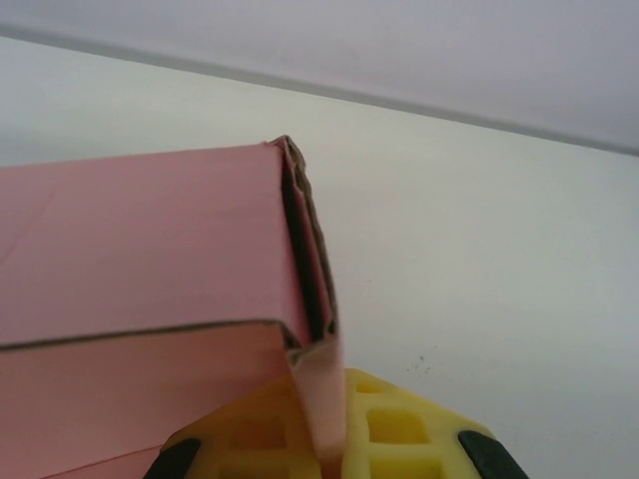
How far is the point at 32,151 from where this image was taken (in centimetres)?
27.9

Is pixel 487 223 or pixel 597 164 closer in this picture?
pixel 487 223

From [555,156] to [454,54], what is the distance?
17.7cm

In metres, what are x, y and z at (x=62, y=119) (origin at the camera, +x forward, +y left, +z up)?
(0.301, 0.202, 0.094)

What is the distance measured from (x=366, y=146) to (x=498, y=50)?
0.152 m

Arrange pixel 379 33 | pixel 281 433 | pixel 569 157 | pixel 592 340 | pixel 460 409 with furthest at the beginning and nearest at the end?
pixel 569 157, pixel 379 33, pixel 592 340, pixel 460 409, pixel 281 433

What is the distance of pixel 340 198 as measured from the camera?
0.326m

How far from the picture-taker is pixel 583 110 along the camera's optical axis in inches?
16.32

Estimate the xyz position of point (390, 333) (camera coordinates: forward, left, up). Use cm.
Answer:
(26.7, -4.7, -6.5)

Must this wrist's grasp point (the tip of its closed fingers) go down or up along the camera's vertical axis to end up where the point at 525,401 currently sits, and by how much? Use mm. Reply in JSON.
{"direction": "down", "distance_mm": 75}

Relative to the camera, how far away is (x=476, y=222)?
349 millimetres

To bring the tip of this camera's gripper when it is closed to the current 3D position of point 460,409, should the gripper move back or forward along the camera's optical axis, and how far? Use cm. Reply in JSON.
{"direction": "forward", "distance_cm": 15.5}

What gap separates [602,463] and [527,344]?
0.269 feet

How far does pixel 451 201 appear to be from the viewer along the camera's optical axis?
356mm

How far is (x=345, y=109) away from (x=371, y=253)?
0.172 meters

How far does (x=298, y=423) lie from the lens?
69mm

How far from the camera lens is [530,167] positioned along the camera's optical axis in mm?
415

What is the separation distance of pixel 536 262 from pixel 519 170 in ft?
0.386

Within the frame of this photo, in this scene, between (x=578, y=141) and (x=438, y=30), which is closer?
(x=438, y=30)

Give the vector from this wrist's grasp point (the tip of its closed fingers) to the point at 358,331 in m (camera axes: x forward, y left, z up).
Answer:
(0.169, -0.024, -0.027)

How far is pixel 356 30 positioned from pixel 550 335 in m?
0.305

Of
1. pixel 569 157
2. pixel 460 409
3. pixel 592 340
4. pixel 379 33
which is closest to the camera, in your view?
pixel 460 409

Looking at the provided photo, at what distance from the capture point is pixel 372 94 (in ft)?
1.324

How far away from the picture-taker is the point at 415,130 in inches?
15.92

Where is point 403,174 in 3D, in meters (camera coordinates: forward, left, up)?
(0.361, -0.076, 0.060)

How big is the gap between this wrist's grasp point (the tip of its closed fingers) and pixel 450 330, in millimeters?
210

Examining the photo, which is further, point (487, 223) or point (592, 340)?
point (487, 223)
